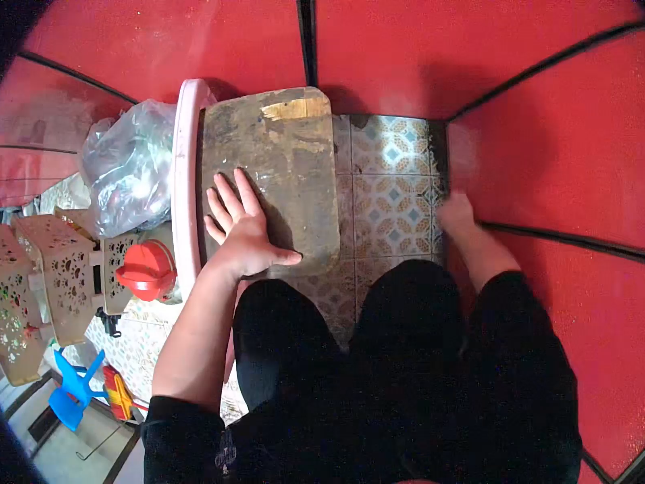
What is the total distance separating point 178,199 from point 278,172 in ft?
0.510

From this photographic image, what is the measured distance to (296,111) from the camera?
1.082ft

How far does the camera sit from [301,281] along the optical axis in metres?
0.769

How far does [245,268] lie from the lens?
0.935 feet

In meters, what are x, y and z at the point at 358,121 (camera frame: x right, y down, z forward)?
(0.102, -0.364, 0.678)

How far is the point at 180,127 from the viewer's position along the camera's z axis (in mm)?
304

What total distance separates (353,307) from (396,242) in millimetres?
245

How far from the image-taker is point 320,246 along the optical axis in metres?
0.356

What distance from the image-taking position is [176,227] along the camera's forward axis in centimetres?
32.2

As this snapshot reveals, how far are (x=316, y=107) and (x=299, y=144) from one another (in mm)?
63

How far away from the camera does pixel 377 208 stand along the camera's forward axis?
2.377ft

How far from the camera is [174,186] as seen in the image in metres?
0.314

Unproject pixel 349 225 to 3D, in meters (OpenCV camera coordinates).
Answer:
(0.080, -0.048, 0.734)

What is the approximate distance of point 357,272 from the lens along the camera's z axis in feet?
2.458

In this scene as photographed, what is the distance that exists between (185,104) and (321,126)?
0.731 feet

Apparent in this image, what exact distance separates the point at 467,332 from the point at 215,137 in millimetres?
711

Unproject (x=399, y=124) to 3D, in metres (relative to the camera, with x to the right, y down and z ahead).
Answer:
(0.232, -0.365, 0.677)

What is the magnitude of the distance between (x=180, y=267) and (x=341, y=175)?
20.49 inches
